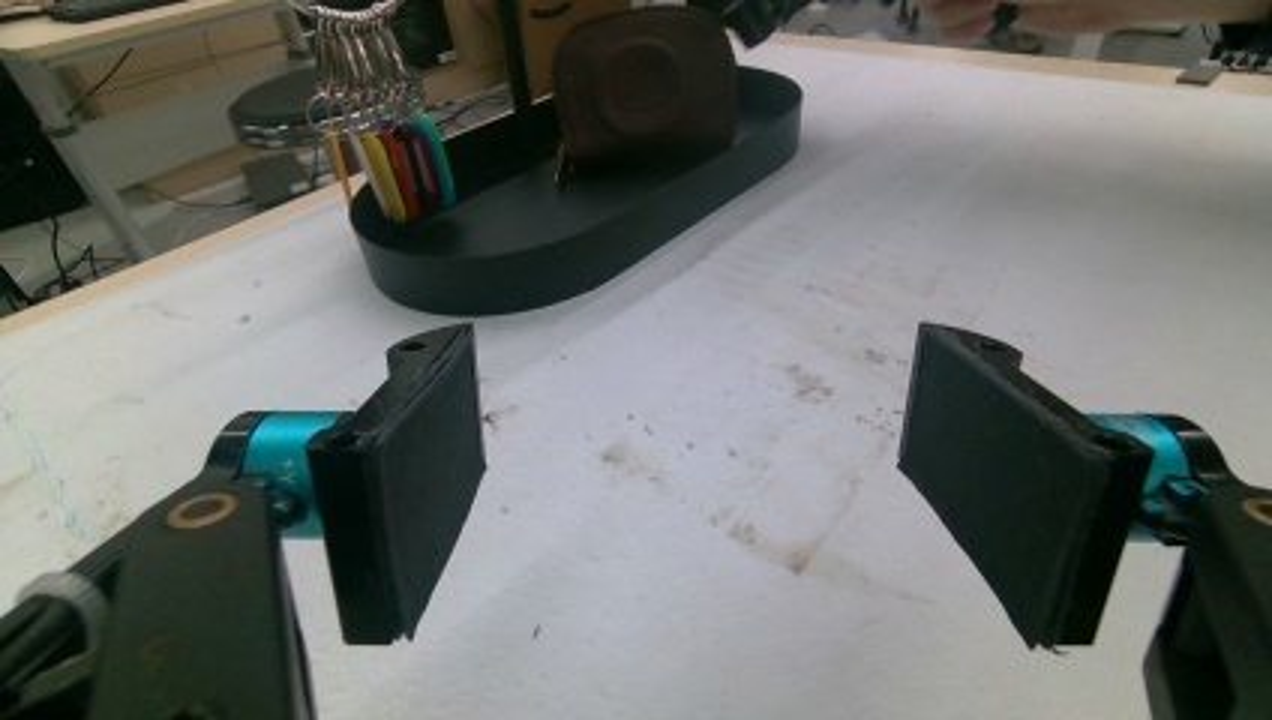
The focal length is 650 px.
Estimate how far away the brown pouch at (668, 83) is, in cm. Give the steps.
Actual span ≈ 10.2 cm
Edge pixels: (557, 94), (736, 77)
Apparent span = √((736 - 557)² + (94 - 77)²) = 180 px
Distance from the camera = focal length · actual span / apparent span = 650 · 10.2 / 180 = 36.8 cm
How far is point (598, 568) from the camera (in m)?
0.186
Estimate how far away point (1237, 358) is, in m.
0.231
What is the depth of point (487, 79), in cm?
265.9
